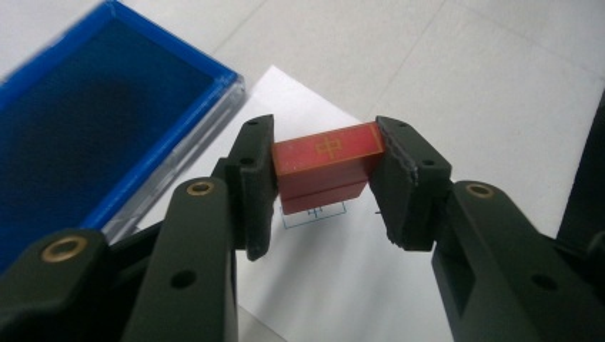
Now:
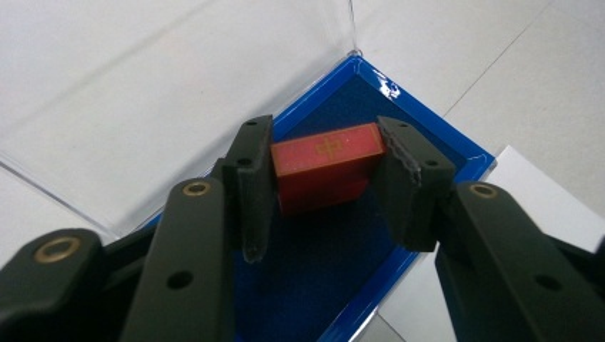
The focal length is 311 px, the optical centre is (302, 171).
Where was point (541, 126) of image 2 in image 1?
[308, 45]
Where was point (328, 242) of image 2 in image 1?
[74, 168]
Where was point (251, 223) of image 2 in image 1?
on the gripper
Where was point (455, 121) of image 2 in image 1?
[227, 52]
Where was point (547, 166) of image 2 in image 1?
[308, 78]
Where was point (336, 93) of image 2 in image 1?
[93, 38]
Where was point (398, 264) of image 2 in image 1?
[138, 175]
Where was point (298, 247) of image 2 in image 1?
[44, 176]
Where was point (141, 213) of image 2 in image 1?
out of view
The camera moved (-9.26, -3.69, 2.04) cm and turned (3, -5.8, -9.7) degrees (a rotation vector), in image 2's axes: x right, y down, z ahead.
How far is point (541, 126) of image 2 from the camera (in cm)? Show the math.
Match in image 1: (308, 45)
Lens distortion: small
Corrected for the turn = (308, 45) rotated by (-3, 5.8, 9.7) degrees = (359, 68)
Parallax in x = 359 - 541 = -182 px
Pixels from centre = 359 - 302 = 57 px
Depth = (focal length × move right - pixels from centre × move ahead) / parallax = (311 × (-9.26) - 57 × 2.04) / (-182) = (-2879.86 - 116.28) / (-182) = -2996.14 / (-182) = 16.5 cm
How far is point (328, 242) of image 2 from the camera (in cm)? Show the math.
Match in image 1: (74, 168)
Lens distortion: small
Corrected for the turn = (74, 168) rotated by (-3, 5.8, 9.7) degrees = (122, 151)
Parallax in x = 122 - 328 = -206 px
Pixels from centre = 122 - 302 = -180 px
Depth = (focal length × move right - pixels from centre × move ahead) / parallax = (311 × (-9.26) - (-180) × 2.04) / (-206) = (-2879.86 - (-367.2)) / (-206) = -2512.66 / (-206) = 12.2 cm
